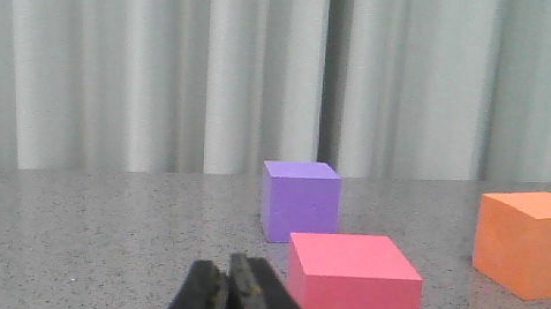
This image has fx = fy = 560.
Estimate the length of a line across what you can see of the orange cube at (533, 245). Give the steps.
Actual size ~ 8.2 cm
Edges: (533, 193), (533, 299)
Size in pixels = 299 - 193 = 106 px
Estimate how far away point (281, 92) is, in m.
0.709
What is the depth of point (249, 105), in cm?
71.0
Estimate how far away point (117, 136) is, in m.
0.711
